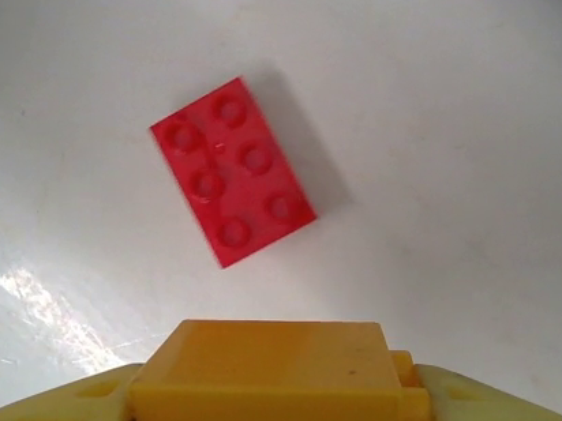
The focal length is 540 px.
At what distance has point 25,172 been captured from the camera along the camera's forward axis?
7.17 inches

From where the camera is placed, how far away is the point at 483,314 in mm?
166

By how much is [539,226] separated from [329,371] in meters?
0.116

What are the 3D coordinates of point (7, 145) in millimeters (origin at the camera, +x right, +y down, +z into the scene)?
(-95, -23, 183)

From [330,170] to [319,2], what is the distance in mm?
55

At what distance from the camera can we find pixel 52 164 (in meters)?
0.181

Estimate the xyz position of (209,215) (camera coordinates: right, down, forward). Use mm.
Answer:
(-21, 2, 156)

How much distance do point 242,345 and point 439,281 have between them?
0.098 meters

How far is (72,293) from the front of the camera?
0.589ft

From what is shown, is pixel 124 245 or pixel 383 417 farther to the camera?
pixel 124 245

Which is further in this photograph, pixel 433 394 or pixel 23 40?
pixel 23 40

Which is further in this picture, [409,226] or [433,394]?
[409,226]

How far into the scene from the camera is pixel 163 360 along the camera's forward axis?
0.082 m

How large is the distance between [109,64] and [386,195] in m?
0.102

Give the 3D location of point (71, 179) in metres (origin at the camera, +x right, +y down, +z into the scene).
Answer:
(-0.071, -0.011, 0.180)

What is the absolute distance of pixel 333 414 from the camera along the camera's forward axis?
0.070m

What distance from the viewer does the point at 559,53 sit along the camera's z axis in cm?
16.5

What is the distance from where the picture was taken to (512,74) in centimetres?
16.7

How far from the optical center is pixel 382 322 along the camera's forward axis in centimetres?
16.9

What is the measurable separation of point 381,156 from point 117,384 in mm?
112

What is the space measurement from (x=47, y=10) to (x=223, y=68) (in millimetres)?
66
